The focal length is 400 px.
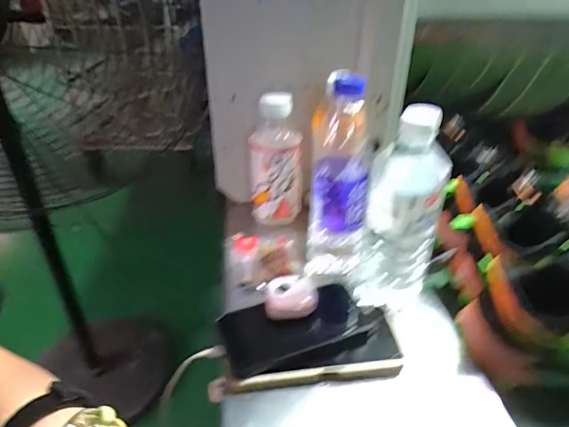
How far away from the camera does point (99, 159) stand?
145.9 cm

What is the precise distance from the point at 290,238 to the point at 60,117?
1.693 feet

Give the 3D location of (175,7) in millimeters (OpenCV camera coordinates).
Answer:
(-556, -1051, 2052)

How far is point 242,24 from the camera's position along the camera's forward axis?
71.3 centimetres

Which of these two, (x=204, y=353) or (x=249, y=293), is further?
(x=249, y=293)

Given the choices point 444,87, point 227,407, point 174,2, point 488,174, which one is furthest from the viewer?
point 174,2

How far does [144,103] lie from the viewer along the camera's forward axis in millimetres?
1848

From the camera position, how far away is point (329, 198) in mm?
439

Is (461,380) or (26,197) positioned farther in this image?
(26,197)

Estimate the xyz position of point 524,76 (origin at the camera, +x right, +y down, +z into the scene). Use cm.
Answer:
(35.6, -20.4, 59.9)

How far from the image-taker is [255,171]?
20.66 inches

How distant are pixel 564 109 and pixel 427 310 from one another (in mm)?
468

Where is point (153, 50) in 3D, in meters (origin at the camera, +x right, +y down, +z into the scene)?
(-0.607, -0.753, 1.861)

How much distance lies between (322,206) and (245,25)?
1.401 ft

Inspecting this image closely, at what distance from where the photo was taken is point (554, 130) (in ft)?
2.31

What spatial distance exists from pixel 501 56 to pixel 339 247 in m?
0.37

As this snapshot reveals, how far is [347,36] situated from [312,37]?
67 mm

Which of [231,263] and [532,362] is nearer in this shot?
[532,362]

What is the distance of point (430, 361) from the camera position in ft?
1.28

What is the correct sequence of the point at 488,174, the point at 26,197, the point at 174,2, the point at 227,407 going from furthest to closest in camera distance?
the point at 174,2 > the point at 26,197 > the point at 488,174 > the point at 227,407

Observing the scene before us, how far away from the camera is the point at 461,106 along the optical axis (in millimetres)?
657

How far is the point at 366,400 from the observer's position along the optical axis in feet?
1.26

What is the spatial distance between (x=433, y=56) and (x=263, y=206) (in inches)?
12.39
